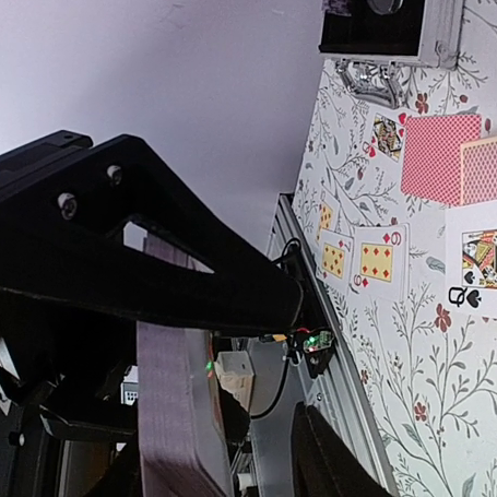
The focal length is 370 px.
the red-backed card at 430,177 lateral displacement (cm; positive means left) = -15
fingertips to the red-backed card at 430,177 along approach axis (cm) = 18
